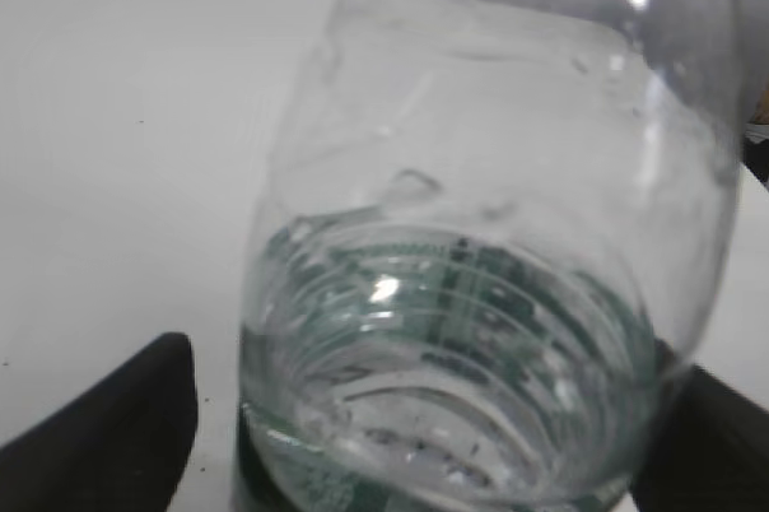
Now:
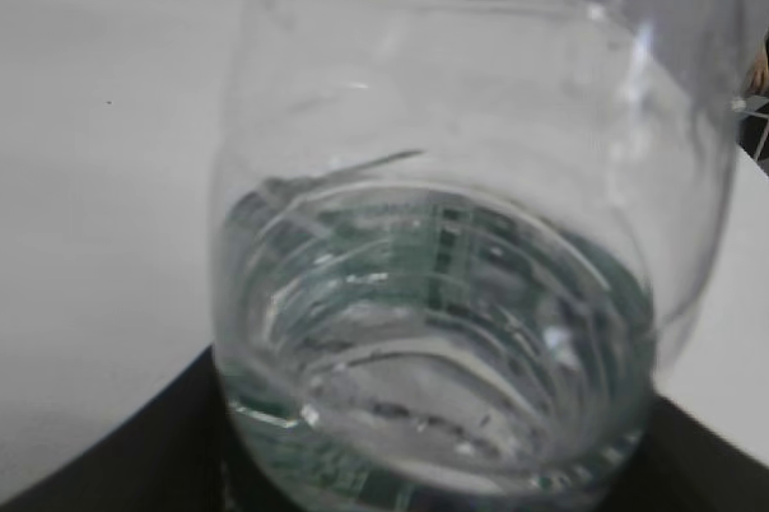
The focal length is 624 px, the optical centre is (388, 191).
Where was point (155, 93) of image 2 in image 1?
[179, 122]
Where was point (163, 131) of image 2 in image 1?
[186, 159]
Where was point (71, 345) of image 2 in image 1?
[101, 367]
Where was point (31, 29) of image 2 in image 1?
[61, 59]
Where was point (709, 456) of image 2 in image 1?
on the gripper
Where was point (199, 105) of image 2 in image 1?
[220, 133]
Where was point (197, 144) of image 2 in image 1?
[218, 172]
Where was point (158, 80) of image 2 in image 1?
[181, 109]
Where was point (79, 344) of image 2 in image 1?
[108, 366]
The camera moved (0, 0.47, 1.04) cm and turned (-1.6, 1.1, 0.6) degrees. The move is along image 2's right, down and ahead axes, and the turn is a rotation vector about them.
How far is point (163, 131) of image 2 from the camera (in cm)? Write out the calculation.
Same point in image 1: (186, 159)
Lens distortion: small
Corrected for the turn = (186, 159) rotated by (1.6, -1.1, -0.6) degrees = (172, 143)
Parallax in y = 143 - 131 = 12 px
Pixels from centre = 143 - 191 = -48 px
Depth = (focal length · move down - pixels from centre · move ahead) / parallax = (624 · 0.47 - (-48) · 1.04) / 12 = (293.28 - (-49.92)) / 12 = 343.2 / 12 = 28.6 cm
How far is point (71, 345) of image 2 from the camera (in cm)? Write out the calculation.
Same point in image 1: (101, 367)
Lens distortion: small
Corrected for the turn = (101, 367) rotated by (1.6, -1.1, -0.6) degrees = (90, 353)
Parallax in x = 90 - 71 = 19 px
Pixels from centre = 90 - 388 = -298 px
Depth = (focal length · move right - pixels from centre · move ahead) / parallax = (624 · 0 - (-298) · 1.04) / 19 = (0 - (-309.92)) / 19 = 309.92 / 19 = 16.3 cm
